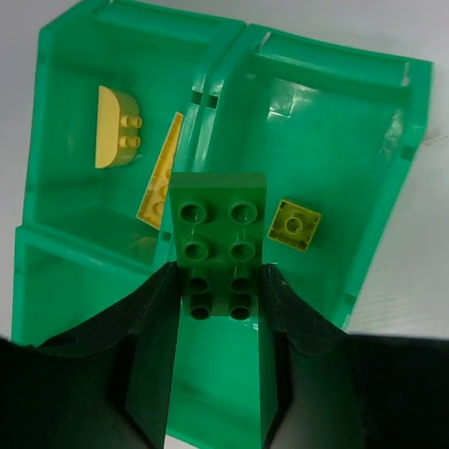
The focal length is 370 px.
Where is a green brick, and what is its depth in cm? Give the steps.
Location: (217, 208)
Endpoints: (175, 246), (262, 246)
Span in the image = 262 − 175 = 87 px
Real span ≈ 3.1 cm
Depth = focal length × real span / span in the image = 370 × 3.1 / 87 = 13.2 cm
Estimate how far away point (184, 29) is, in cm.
24.2
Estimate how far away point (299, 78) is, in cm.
24.8
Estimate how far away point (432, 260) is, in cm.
27.1
